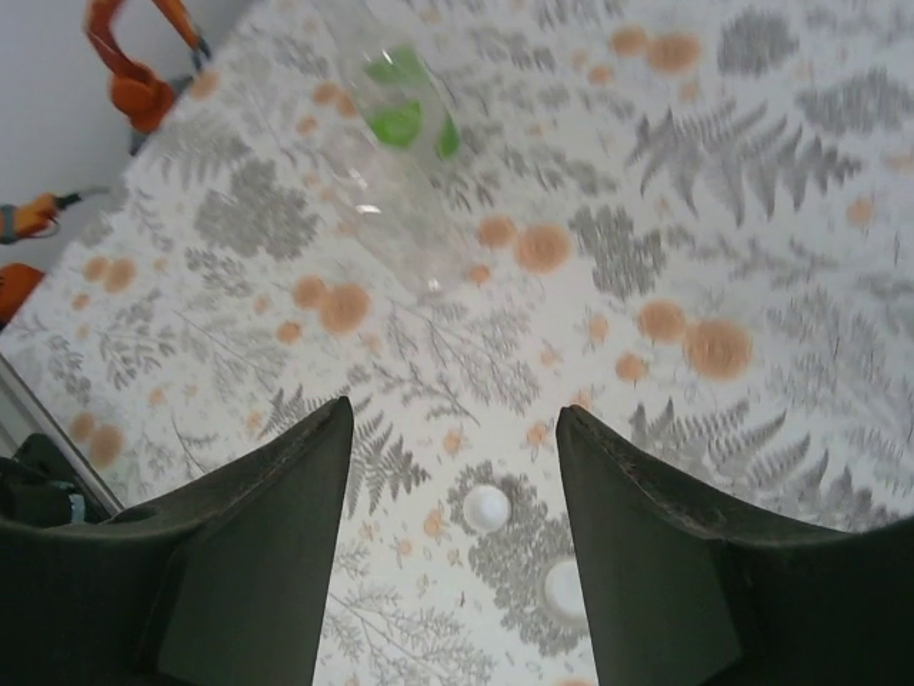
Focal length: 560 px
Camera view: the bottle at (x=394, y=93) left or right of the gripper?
Left

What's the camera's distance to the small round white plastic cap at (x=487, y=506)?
Around 39 cm

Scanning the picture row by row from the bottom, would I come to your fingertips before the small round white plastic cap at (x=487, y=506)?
No

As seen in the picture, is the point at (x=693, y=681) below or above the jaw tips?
Below

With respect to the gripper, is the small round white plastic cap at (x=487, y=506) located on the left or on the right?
Right

